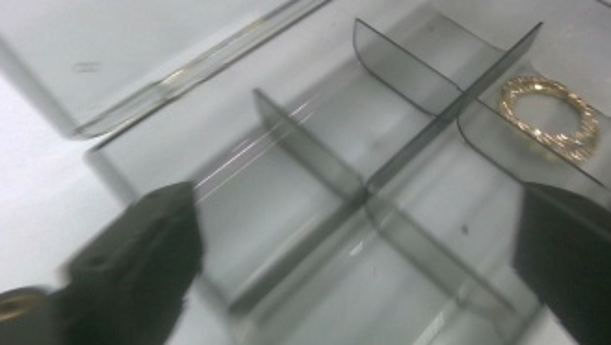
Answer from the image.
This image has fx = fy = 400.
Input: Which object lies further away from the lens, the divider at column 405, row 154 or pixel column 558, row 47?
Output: Pixel column 558, row 47
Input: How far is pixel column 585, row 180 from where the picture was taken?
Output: Around 16.6 cm
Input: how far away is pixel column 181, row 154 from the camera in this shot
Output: Around 17.4 cm
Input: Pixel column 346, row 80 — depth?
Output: Around 19.3 cm
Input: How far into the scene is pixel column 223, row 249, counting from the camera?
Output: Around 15.3 cm
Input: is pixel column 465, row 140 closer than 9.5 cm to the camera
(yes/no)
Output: No
